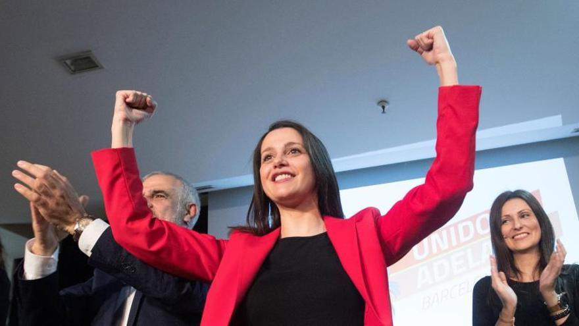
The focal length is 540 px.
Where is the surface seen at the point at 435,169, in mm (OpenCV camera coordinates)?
(305, 14, 1120)

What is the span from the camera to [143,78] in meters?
3.56

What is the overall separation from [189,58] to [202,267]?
231 centimetres

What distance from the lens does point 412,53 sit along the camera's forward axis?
339cm

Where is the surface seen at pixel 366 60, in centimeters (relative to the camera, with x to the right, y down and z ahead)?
(49, -66, 347)

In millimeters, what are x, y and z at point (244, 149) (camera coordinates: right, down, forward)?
(-398, -116, 4746)

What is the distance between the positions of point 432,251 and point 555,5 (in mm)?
2213

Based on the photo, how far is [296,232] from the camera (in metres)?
1.34

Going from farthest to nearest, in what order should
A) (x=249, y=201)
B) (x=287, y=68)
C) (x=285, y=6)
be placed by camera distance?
(x=249, y=201) > (x=287, y=68) > (x=285, y=6)

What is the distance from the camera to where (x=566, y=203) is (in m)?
4.31

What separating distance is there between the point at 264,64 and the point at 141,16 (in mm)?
847

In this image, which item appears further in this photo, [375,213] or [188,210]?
[188,210]

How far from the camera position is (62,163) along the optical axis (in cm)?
493

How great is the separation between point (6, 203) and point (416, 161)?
14.4 feet

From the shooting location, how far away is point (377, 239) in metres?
1.20

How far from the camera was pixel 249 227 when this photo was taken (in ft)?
4.63

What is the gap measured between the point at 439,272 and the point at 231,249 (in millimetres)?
3467

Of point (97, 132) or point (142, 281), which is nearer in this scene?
point (142, 281)

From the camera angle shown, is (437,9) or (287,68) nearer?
(437,9)

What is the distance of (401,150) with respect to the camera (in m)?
4.82

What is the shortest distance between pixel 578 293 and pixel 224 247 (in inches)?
62.2

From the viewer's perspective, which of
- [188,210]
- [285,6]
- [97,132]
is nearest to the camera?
[188,210]

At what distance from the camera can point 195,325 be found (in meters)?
1.45
